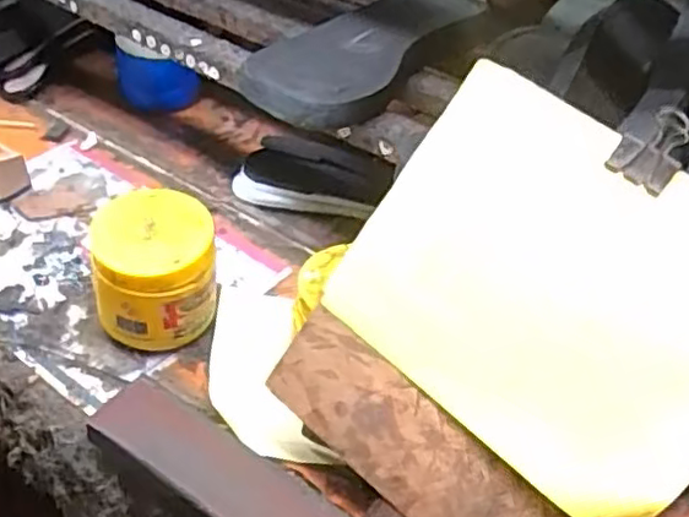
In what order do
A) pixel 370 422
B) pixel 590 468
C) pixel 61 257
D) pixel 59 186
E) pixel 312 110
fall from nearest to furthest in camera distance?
1. pixel 590 468
2. pixel 370 422
3. pixel 312 110
4. pixel 61 257
5. pixel 59 186

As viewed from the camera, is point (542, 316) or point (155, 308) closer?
point (542, 316)

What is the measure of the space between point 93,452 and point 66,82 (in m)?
0.505

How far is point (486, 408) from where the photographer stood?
1.435ft

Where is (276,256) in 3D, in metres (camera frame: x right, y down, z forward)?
(-0.063, -0.002, 0.675)

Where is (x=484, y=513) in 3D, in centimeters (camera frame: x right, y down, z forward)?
(7.9, 14.6, 43.5)

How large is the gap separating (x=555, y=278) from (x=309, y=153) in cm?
38.4

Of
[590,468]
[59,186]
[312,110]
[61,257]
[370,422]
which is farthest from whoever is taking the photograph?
[59,186]

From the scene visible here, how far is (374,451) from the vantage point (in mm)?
462

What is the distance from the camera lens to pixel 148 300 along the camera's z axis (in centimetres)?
52.2

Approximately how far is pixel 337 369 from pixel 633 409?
167 mm

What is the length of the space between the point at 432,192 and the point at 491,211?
0.116ft

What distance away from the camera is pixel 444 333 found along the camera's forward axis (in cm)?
45.2

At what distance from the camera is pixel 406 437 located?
453mm

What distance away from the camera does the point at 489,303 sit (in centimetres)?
44.5

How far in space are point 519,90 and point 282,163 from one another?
37.0 cm

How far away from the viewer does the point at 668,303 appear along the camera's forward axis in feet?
1.338

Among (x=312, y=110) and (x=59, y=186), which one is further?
(x=59, y=186)

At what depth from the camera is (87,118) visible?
2.582 ft

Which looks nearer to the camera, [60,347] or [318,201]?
[60,347]

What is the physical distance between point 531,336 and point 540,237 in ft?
0.184

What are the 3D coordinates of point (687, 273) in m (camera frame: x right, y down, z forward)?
(0.173, 0.008, 0.405)

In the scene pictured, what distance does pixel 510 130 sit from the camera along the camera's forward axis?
0.432 metres
